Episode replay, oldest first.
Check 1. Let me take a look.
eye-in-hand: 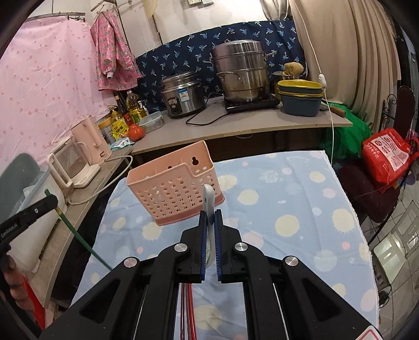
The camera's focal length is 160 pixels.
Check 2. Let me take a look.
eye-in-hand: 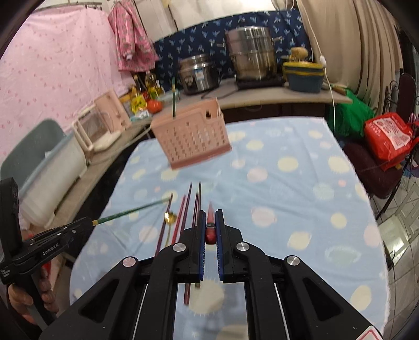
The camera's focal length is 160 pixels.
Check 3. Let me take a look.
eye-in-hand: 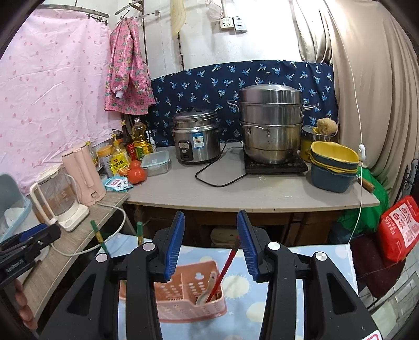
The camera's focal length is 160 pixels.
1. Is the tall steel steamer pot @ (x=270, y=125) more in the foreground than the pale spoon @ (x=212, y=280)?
No.
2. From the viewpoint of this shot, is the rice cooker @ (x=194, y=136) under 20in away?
No.
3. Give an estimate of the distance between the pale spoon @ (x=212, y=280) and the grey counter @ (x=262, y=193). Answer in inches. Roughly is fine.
15in.
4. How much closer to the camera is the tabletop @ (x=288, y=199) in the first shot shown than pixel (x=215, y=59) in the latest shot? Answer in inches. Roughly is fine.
21in.
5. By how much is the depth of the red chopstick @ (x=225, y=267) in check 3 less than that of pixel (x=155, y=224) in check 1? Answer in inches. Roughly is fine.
7in.
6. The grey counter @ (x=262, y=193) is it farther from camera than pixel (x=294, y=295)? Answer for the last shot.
Yes.
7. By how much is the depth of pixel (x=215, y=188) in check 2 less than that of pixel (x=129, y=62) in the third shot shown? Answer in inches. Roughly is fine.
14in.
